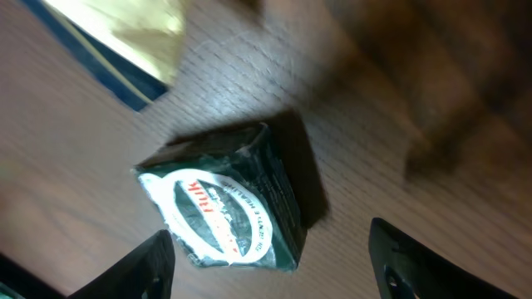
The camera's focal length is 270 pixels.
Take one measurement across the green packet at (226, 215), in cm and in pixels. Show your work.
Physical span ≈ 6.2 cm
Opposite edges: (198, 140), (245, 266)
Span in the image = √((245 - 198)² + (266 - 140)²) = 134 px
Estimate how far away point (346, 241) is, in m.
0.134
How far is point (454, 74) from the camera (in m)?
0.085
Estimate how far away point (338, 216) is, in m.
0.127
